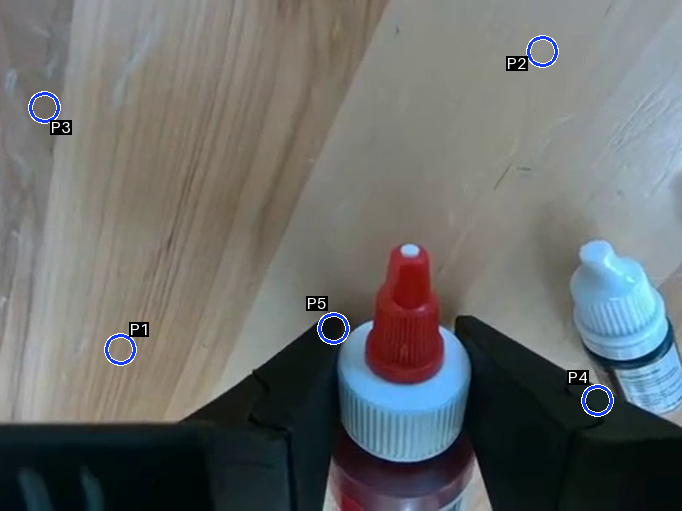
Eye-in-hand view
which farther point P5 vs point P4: Point P5.
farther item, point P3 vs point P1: Point P1.
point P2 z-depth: 3 inches.
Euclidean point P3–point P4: 4 inches.
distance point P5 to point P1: 2 inches.
